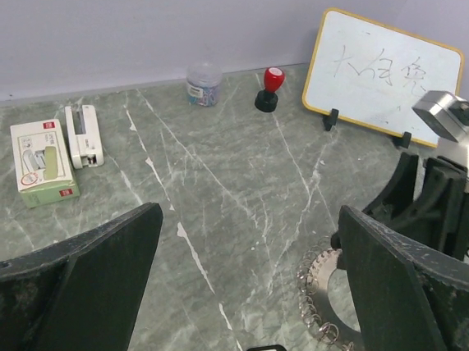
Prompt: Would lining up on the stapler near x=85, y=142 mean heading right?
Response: no

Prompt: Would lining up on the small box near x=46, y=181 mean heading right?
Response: no

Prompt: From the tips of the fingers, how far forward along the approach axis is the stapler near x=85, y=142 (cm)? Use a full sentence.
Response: Along the tool axis, the stapler near x=85, y=142 sits beyond the tool tip by 21.5 cm.

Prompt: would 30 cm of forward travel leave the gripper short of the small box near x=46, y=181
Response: no

